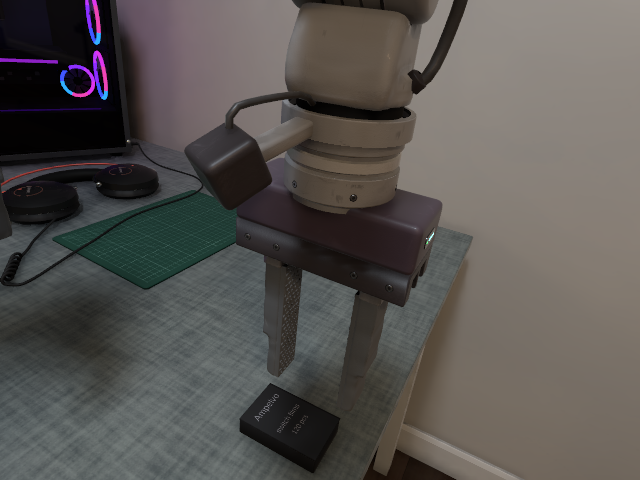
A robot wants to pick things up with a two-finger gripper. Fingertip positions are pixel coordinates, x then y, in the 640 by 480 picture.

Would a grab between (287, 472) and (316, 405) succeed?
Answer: Yes

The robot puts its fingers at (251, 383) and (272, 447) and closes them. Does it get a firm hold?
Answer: No

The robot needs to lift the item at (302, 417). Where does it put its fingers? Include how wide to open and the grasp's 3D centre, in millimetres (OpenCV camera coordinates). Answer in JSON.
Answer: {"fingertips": [[253, 457], [317, 403]], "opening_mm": 85, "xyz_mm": [-30, 179, 398]}

